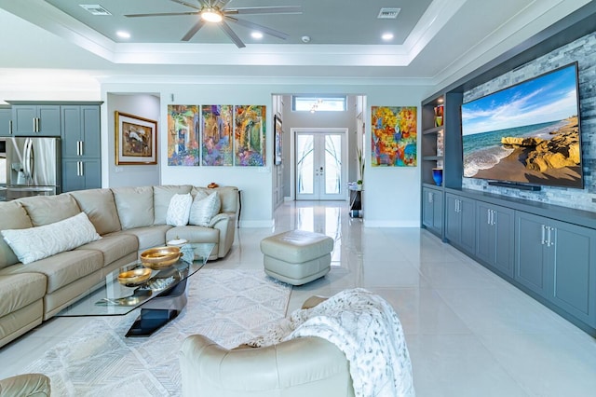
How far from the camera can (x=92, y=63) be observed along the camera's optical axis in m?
5.87

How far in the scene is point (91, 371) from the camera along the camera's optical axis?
211 cm

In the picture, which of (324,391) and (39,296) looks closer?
(324,391)

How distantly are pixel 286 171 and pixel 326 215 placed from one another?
11.8 ft

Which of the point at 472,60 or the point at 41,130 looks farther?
the point at 41,130

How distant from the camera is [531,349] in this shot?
2.39 meters

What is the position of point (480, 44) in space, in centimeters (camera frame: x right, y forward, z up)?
(251, 473, 212)

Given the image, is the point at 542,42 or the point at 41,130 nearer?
the point at 542,42

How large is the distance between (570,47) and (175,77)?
6.09 meters

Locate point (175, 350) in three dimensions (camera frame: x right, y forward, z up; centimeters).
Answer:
(-84, 235, -104)

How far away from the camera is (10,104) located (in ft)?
22.4

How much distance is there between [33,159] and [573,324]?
8329 mm

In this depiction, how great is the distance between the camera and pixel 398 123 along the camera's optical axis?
22.5 ft

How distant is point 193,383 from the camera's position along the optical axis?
1.05m

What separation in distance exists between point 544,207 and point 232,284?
3162 mm

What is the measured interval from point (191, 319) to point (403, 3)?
422 cm

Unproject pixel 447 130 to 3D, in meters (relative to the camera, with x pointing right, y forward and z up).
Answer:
(2.42, 5.56, 1.09)

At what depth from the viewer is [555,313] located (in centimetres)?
295

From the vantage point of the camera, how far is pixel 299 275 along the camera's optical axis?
351 cm

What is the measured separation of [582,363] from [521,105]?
2667 mm

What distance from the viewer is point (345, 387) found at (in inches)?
41.2

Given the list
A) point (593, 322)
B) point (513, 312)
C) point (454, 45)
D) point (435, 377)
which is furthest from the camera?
point (454, 45)

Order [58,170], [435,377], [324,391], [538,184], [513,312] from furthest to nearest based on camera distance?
[58,170]
[538,184]
[513,312]
[435,377]
[324,391]
